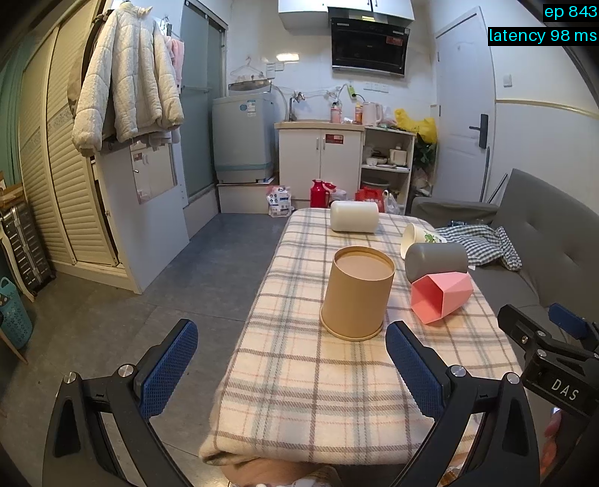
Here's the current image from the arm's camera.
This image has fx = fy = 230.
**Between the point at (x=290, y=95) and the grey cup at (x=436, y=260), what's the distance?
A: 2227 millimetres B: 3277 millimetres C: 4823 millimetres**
A

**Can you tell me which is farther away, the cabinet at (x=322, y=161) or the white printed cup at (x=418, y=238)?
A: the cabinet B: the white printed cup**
A

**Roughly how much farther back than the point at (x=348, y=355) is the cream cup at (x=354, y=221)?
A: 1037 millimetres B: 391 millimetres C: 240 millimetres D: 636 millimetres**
C

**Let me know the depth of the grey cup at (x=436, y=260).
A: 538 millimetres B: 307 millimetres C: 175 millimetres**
B

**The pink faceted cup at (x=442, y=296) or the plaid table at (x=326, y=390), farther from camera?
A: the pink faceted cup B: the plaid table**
A

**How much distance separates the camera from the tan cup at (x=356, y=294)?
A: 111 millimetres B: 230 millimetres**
B

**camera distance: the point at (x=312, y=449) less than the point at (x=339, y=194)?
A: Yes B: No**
A

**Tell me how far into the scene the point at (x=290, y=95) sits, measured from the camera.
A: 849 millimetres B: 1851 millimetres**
B

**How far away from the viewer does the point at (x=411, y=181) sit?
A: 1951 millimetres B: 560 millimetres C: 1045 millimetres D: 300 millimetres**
A

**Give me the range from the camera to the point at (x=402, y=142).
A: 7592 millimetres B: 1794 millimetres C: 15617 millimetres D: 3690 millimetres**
B

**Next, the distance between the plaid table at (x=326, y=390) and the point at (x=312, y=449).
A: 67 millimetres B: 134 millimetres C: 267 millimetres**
A

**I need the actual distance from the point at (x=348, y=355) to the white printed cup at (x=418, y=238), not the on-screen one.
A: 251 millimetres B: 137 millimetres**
A

